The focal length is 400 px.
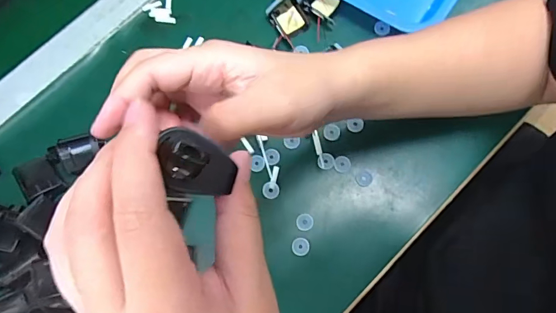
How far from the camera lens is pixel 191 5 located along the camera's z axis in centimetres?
47.1

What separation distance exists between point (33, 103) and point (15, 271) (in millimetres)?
180

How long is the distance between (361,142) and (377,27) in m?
0.135

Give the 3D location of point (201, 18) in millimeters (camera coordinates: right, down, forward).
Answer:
(-89, -162, 468)

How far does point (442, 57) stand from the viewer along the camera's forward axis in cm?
30.4

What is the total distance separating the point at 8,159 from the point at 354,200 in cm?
37.1

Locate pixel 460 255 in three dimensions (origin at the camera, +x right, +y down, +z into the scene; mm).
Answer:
(154, 83, 337)

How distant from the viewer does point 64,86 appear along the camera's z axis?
17.38 inches

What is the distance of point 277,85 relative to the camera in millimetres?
224

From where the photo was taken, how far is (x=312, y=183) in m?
0.416

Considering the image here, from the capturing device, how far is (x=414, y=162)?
1.360 feet

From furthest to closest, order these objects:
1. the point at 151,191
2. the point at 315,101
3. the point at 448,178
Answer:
the point at 448,178, the point at 315,101, the point at 151,191

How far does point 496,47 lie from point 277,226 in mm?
254

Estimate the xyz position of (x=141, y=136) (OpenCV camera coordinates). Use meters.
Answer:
(-0.051, -0.008, 0.148)

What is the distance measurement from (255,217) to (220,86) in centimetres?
9.7

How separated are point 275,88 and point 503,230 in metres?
0.219

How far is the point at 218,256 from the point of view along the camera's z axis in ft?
0.591

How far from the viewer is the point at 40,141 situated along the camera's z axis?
1.423 feet

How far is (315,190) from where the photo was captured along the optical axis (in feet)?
1.364

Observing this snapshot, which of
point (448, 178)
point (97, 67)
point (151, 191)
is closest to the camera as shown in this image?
point (151, 191)

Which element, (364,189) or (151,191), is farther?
(364,189)

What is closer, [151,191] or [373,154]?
[151,191]

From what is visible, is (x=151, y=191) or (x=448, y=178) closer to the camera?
(x=151, y=191)
